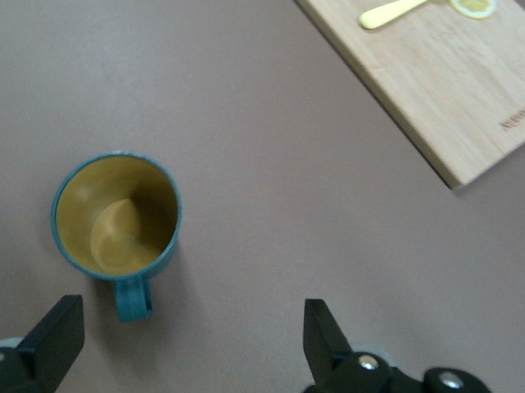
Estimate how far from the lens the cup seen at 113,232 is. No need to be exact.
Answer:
~33 centimeters
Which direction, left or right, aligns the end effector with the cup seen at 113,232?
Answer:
left
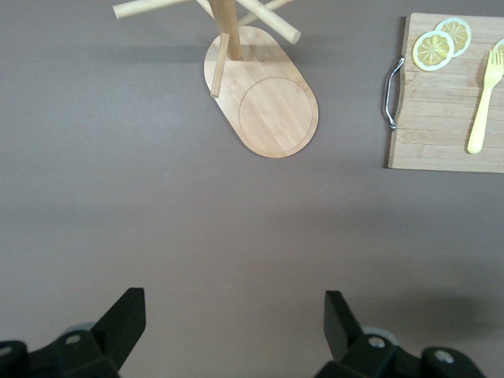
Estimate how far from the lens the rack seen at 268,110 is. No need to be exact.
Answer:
~49 centimeters
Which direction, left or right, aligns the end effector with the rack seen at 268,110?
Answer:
right
